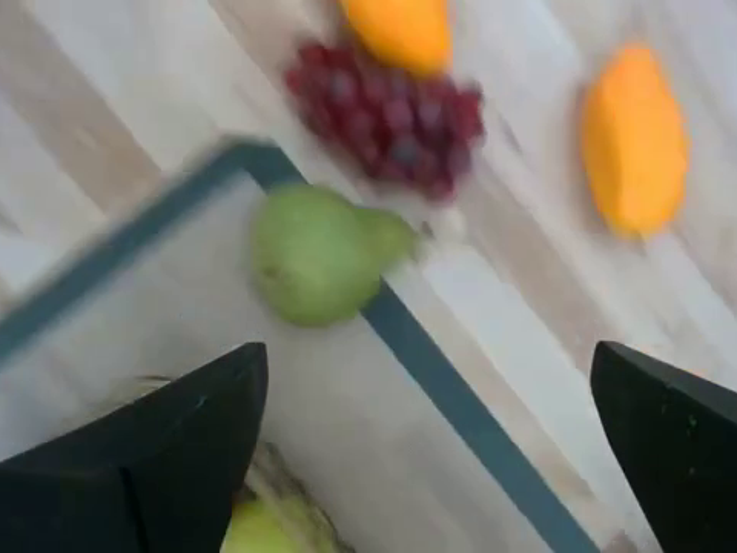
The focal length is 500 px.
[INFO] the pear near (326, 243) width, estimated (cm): 7.8
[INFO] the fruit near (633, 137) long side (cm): 10.6
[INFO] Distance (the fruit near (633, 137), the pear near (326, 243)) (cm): 19.0
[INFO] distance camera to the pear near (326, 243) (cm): 26.7
